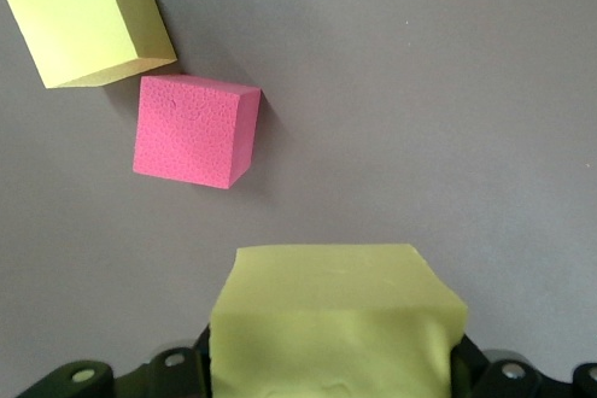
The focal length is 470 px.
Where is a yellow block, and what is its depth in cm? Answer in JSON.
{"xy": [87, 15], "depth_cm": 26.9}
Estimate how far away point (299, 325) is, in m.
0.112
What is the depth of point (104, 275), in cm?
36.4
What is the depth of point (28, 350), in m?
0.376
